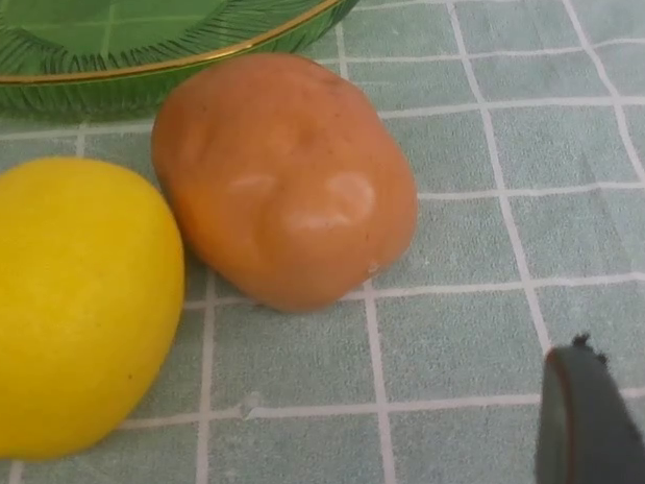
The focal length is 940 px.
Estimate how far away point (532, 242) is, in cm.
29.4
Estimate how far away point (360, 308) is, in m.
0.28
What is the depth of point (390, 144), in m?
0.27
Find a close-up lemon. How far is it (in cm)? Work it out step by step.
Pixel: (45, 287)
Opposite edges: (27, 162), (46, 457)
Size in the image = √((46 − 27)² + (457 − 162)²) = 296 px
True size ≈ 7.4 cm
Distance from the camera = focal length × true size ÷ size in the image = 940 × 7.4 ÷ 296 = 23.5 cm
